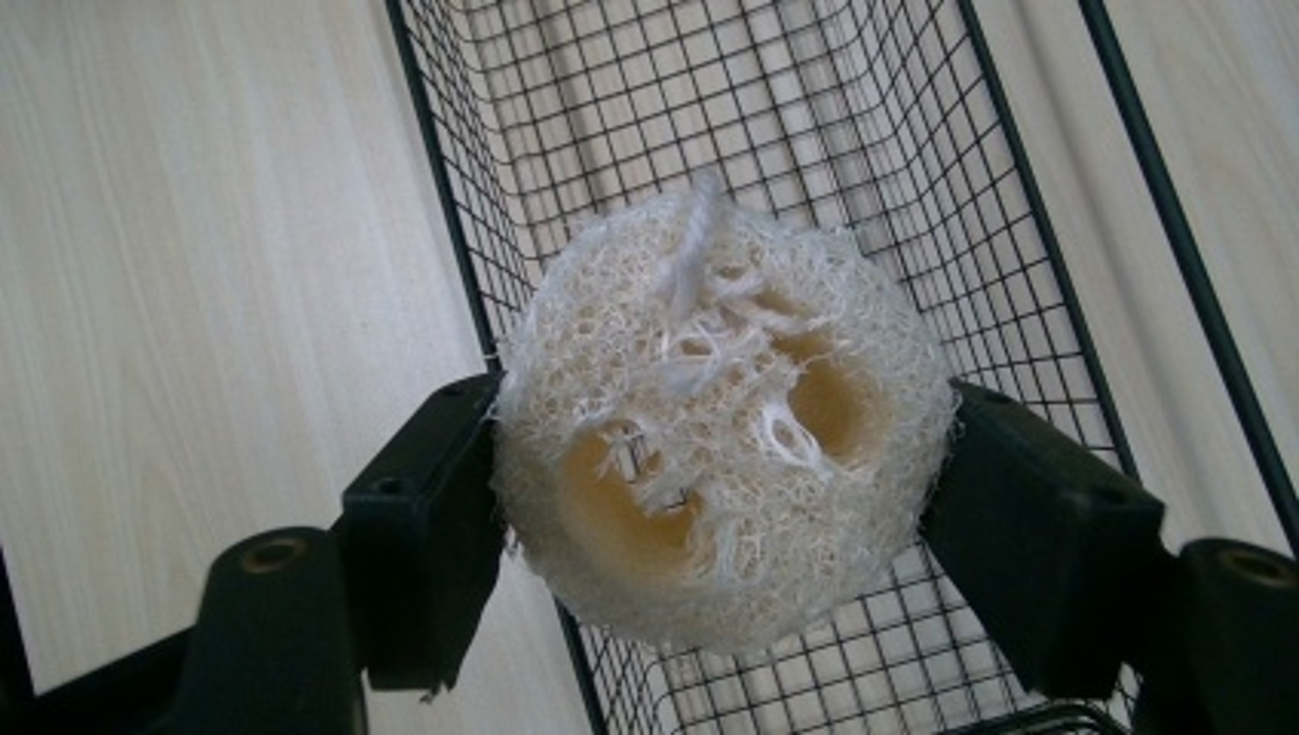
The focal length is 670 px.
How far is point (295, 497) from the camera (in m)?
0.261
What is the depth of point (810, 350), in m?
0.081
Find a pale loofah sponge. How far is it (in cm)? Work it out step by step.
Position in the image: (727, 405)
Endpoints: (505, 360), (922, 496)
Apparent span = √((922 - 505)² + (496 - 360)²) = 439 px
Actual span ≈ 5.6 cm
Distance = focal length · actual span / apparent span = 670 · 5.6 / 439 = 8.5 cm
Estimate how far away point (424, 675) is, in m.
0.072
